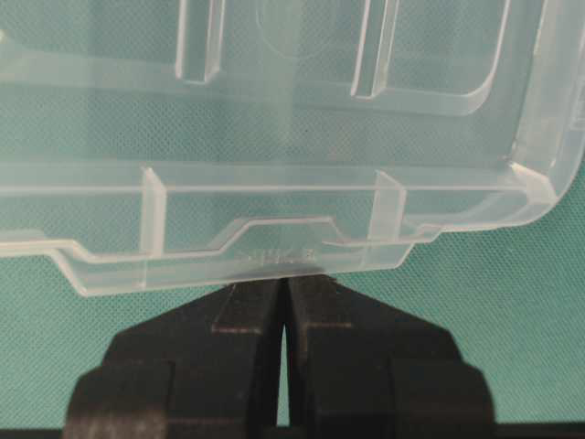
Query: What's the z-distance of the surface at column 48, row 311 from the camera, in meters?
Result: around 0.192 m
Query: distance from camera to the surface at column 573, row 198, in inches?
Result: around 8.2 in
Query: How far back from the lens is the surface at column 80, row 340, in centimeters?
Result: around 19.6 cm
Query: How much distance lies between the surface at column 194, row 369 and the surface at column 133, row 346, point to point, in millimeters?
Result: around 10 mm
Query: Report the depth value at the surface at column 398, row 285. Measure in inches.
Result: around 8.2 in
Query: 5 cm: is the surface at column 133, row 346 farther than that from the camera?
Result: yep
